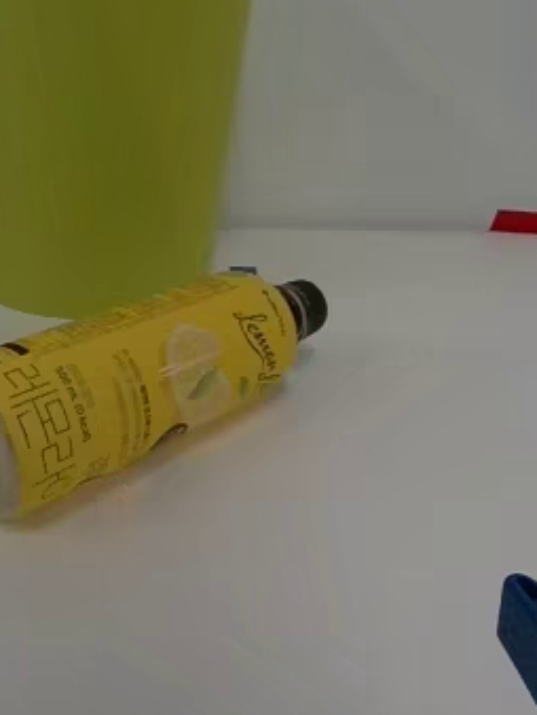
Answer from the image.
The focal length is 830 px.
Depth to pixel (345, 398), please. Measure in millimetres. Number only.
429

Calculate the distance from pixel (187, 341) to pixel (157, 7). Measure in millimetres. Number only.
173

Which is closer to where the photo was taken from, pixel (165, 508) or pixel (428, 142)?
pixel (165, 508)

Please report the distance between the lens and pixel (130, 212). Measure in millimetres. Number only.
457

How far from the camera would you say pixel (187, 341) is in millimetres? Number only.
346

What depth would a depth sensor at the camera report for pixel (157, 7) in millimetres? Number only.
399

